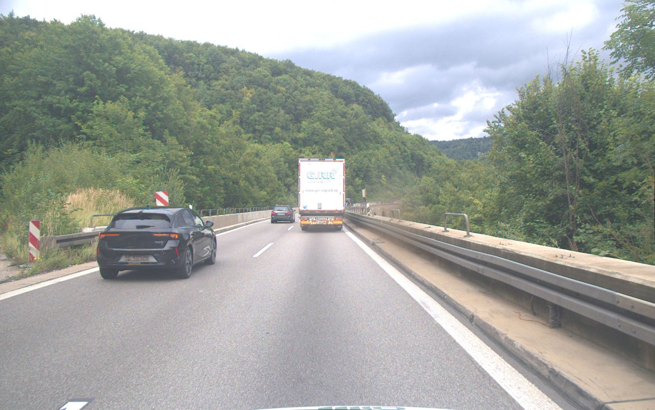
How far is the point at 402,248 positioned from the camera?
17.6m

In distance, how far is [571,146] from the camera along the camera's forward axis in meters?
16.7

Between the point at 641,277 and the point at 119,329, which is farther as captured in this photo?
the point at 119,329

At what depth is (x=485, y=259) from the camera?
8.33 metres

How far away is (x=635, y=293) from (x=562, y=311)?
1338 millimetres

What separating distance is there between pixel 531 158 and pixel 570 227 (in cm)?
318

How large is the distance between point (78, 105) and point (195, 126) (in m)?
11.8

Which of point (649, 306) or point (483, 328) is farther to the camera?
point (483, 328)

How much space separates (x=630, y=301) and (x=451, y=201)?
93.8 feet

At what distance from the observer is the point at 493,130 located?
110 feet

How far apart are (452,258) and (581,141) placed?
8146 millimetres

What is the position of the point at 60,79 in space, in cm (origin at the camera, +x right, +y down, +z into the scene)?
(-2516, -1075, 5096)

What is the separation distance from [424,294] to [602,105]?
406 inches

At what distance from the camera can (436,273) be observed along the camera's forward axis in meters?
11.4

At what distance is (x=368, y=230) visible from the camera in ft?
98.1

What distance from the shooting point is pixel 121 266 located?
973 centimetres

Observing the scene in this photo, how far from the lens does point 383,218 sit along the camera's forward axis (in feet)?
85.5

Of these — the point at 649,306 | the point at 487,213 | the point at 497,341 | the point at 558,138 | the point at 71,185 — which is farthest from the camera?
the point at 71,185

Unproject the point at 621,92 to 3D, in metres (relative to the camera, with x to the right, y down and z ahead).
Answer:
(9.08, -3.28, 17.32)

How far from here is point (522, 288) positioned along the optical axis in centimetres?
695

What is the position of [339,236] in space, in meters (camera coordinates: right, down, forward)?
(0.34, 1.70, 28.01)

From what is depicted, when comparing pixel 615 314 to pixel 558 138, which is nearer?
pixel 615 314

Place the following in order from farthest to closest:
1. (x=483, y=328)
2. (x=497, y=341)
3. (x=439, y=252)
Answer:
(x=439, y=252)
(x=483, y=328)
(x=497, y=341)
